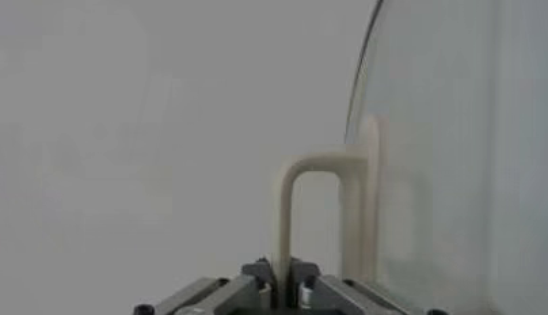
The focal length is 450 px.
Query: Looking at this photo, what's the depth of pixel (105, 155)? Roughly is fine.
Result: That's 59 cm.
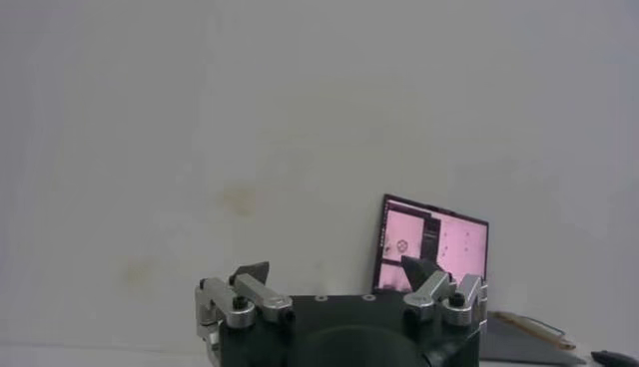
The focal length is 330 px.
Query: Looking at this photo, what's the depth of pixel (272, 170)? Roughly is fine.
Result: That's 71 cm.
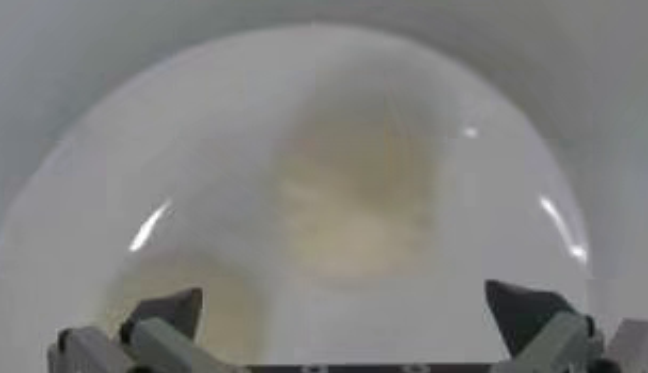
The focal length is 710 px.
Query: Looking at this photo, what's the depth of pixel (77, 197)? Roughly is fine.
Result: That's 32 cm.
